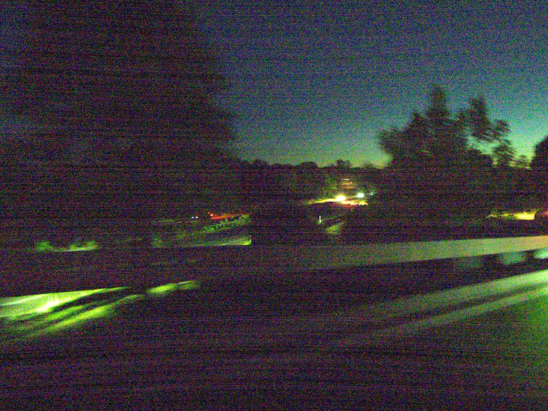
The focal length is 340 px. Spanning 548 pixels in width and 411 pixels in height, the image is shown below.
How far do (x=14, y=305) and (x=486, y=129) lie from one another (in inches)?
505

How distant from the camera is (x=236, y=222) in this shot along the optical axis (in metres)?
56.2

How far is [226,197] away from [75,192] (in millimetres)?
7472

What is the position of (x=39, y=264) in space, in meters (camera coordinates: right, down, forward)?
(-19.83, 4.79, 28.14)

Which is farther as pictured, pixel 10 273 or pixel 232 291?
pixel 10 273

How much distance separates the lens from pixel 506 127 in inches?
438

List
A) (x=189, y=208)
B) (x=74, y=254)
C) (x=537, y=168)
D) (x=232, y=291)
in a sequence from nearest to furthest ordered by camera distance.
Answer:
(x=232, y=291) → (x=189, y=208) → (x=74, y=254) → (x=537, y=168)

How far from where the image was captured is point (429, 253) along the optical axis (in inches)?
489

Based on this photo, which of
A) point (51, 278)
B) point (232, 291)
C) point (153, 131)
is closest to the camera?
point (232, 291)

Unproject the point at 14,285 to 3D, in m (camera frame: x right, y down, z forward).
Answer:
(-6.07, 1.79, 7.80)

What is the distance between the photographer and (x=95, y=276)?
25.3m

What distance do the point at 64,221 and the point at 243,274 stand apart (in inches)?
291

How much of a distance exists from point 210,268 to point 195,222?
6070mm

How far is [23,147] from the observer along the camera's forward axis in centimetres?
1004

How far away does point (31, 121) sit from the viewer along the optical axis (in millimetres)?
11715

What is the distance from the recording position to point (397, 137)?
13.4m

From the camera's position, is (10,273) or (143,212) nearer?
(10,273)

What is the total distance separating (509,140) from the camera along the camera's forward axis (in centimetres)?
1093

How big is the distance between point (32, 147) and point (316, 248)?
11691 mm

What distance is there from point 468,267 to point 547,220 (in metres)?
39.5

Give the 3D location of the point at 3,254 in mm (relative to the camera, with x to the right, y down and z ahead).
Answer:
(-6069, 1069, 7468)

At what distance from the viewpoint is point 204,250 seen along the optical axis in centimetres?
3443

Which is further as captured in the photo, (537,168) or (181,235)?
(537,168)
